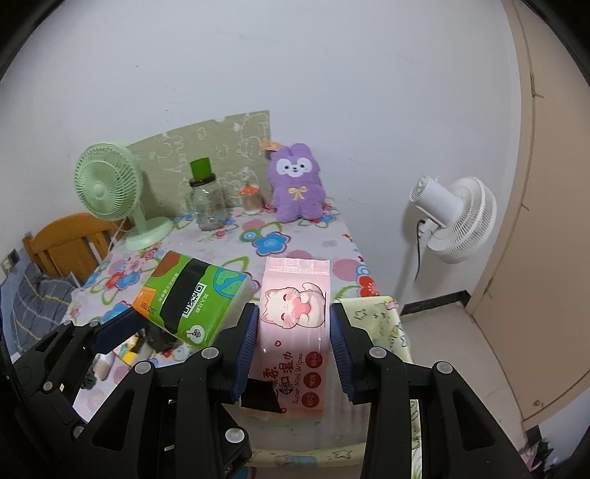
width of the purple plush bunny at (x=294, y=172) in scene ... 124 mm
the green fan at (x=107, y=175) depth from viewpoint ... 372 mm
